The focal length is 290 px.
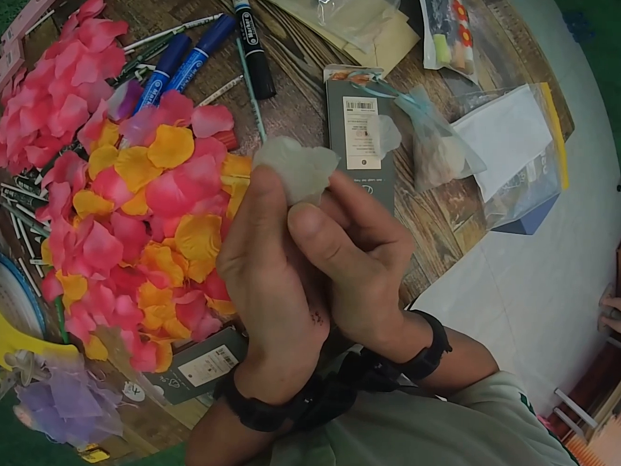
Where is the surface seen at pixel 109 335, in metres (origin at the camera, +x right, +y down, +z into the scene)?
(-0.262, 0.134, 0.292)

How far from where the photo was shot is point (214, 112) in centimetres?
25.3

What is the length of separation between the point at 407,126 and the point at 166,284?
0.302m

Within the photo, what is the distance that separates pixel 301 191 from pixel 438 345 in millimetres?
175

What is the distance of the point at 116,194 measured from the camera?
0.218 m

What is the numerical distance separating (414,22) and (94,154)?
0.378 meters

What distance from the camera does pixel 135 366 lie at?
11.31 inches

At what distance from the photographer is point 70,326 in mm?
267

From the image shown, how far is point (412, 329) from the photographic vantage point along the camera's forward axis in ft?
0.680

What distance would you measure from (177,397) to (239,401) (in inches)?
7.48

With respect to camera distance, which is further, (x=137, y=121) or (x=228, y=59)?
(x=228, y=59)

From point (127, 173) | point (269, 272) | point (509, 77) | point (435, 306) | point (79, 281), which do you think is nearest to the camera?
point (269, 272)

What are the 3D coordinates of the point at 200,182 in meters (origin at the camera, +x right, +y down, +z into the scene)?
(-0.100, -0.047, 0.248)

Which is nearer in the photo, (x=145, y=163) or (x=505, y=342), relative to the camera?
(x=145, y=163)

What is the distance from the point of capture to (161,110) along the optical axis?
0.775ft

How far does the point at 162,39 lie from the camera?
0.226m

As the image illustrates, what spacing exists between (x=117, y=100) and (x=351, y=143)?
0.807 feet

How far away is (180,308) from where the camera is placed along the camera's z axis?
254 mm

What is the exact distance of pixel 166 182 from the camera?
0.771 feet

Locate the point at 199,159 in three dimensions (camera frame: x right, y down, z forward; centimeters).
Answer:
(-10.3, -6.9, 24.9)

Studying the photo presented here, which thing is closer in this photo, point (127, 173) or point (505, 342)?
point (127, 173)

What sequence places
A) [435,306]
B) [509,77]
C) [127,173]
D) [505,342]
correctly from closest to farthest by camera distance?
1. [127,173]
2. [509,77]
3. [435,306]
4. [505,342]

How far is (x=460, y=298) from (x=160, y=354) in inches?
51.43
